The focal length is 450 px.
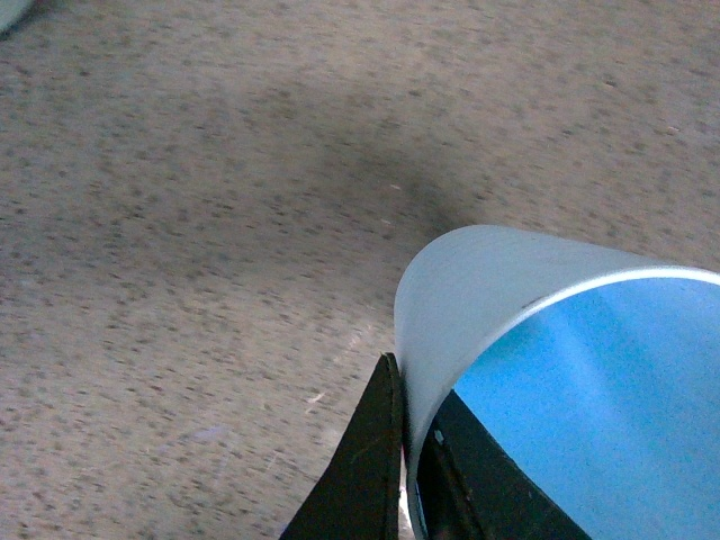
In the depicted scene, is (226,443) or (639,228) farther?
(639,228)

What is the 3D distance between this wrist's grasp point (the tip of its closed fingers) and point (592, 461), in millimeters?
63

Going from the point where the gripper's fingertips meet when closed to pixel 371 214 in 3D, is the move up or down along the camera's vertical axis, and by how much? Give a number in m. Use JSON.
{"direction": "up", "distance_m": 0.047}

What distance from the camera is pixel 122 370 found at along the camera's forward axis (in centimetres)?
17.0

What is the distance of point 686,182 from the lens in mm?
209

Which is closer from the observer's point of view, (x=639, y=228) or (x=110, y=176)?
(x=110, y=176)

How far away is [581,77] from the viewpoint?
0.667 ft

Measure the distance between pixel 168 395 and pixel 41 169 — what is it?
9.8cm

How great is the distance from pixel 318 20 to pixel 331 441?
0.573ft

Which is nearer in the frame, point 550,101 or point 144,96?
point 144,96

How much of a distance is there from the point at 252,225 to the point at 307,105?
55mm

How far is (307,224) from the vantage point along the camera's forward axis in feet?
0.600

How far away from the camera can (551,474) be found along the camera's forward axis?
4.75 inches

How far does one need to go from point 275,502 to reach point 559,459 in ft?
0.365

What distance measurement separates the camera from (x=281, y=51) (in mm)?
184

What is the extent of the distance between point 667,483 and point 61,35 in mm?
243

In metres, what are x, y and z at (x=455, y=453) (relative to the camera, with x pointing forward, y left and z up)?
(0.069, -0.015, -0.027)

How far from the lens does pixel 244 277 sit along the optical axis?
7.02 inches

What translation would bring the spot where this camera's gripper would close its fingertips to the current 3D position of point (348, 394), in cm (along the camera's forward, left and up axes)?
(8.1, 1.3, -2.7)

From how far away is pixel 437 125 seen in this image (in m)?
0.193

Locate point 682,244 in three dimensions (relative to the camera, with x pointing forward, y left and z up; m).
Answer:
(0.208, -0.151, 0.015)

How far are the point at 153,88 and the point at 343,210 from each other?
0.089m

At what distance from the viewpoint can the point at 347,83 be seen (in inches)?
7.41

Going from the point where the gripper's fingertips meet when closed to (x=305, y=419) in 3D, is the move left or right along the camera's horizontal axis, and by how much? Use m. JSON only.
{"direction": "left", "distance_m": 0.031}

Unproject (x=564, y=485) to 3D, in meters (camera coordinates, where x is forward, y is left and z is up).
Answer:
(0.117, -0.054, -0.055)
